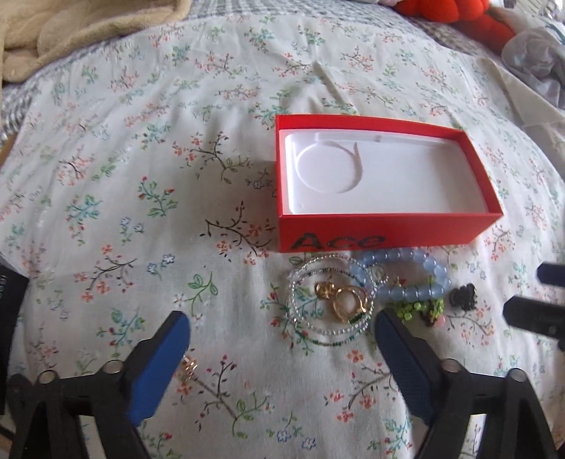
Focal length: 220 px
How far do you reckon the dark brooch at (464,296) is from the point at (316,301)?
12.5 centimeters.
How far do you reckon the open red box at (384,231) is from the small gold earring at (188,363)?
16.6 centimeters.
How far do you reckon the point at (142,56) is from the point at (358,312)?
47.3 centimeters.
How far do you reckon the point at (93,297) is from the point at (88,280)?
1.6 centimeters.
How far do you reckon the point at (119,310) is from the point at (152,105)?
25.1 centimeters.
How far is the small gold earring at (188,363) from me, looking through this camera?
15.9 centimeters.
